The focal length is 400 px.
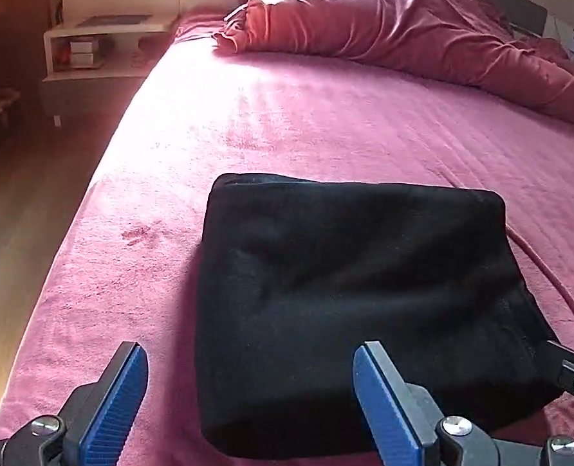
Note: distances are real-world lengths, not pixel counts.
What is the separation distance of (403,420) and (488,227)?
0.284m

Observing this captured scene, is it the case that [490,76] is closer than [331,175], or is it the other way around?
[331,175]

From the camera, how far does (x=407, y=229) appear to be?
0.982 ft

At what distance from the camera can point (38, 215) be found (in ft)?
3.407

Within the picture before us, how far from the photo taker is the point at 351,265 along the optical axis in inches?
10.86

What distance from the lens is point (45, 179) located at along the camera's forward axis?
1183 mm

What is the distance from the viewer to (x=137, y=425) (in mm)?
226

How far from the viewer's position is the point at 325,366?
204 mm

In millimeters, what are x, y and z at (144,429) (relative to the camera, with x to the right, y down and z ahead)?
(-91, 129, 225)

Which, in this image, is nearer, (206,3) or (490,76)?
(490,76)

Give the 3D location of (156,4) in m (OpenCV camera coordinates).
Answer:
(-0.541, -1.000, 1.441)

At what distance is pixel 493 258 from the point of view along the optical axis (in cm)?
30.8

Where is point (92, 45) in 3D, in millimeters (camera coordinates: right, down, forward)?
(-770, -773, 1337)

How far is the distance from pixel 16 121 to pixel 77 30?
1.702 feet

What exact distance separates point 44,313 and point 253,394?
0.222 m

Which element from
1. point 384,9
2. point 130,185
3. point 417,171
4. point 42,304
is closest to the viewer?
point 42,304

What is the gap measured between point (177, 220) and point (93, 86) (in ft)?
4.131

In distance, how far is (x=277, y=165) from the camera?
0.501 metres

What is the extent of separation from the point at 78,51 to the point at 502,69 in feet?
5.136

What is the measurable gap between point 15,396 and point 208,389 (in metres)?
0.167

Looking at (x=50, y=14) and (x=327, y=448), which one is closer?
(x=327, y=448)

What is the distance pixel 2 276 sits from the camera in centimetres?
83.5

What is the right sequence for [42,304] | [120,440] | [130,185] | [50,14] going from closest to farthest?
[120,440]
[42,304]
[130,185]
[50,14]
